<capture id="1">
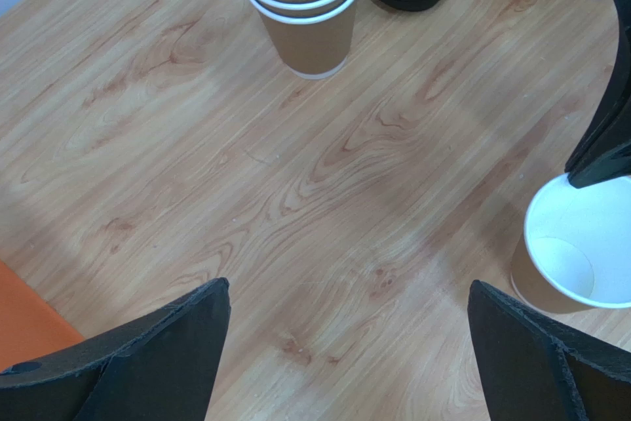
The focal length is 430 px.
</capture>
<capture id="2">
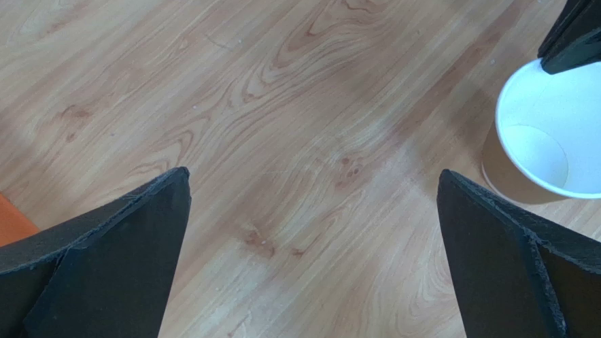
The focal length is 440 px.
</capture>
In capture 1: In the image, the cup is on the right.
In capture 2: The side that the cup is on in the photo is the right.
